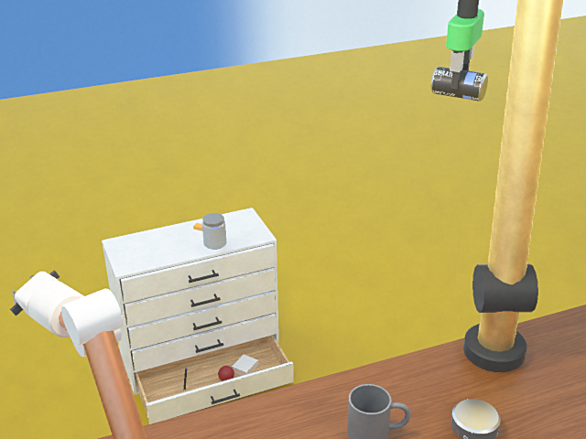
**Question:** The can at (x=475, y=420) — depth in meters?
**Answer:** It's about 1.39 m away.

**Question:** how far is it the mug at (x=372, y=403) to the can at (x=475, y=420)
Give it in meters.
**Answer:** Straight line: 0.18 m.

**Question:** Tell which is farther away: the mug at (x=372, y=403) or the point at (x=192, y=256).
**Answer:** the point at (x=192, y=256)

**Question:** How much distance separates the camera from the point at (x=518, y=8) in meters?
**Answer:** 1.27 m from the camera.

**Question:** What's the depth to the point at (x=467, y=349) in meters?
**Answer:** Close to 1.57 m.

